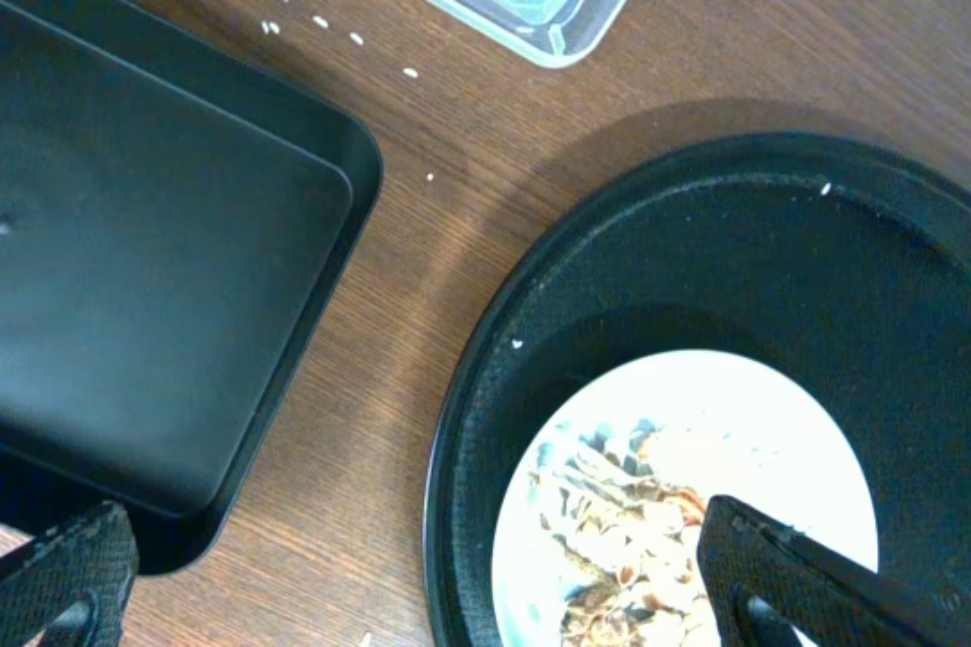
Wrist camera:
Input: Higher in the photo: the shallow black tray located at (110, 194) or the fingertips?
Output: the shallow black tray located at (110, 194)
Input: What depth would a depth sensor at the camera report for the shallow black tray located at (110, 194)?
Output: 24.6 cm
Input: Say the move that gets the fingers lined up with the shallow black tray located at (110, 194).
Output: 13.2 cm left, 1.3 cm up
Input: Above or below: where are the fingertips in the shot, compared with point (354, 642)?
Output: above
